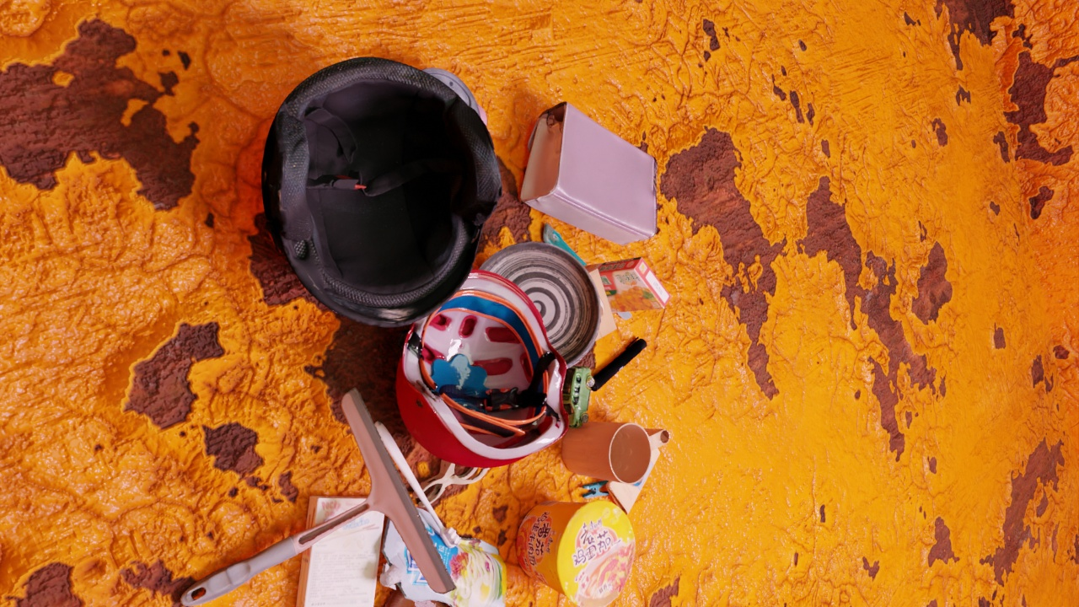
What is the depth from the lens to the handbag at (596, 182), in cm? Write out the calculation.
Edge pixels: (528, 147), (656, 203)
True span across the line of sight ≈ 20.4 cm
Span in pixels = √((656 - 528)² + (203 - 147)²) = 140 px
Focal length ≈ 770 px
Depth = focal length × true span / span in pixels = 770 × 20.4 / 140 = 112.2 cm
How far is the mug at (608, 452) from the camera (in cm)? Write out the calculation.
Edge pixels: (561, 444), (656, 456)
True span across the line of sight ≈ 13.7 cm
Span in pixels = √((656 - 561)² + (456 - 444)²) = 96 px
Depth = focal length × true span / span in pixels = 770 × 13.7 / 96 = 109.9 cm
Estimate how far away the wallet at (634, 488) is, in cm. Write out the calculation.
Edge pixels: (662, 430), (620, 506)
True span across the line of sight ≈ 13.3 cm
Span in pixels = √((662 - 620)² + (506 - 430)²) = 87 px
Depth = focal length × true span / span in pixels = 770 × 13.3 / 87 = 117.7 cm
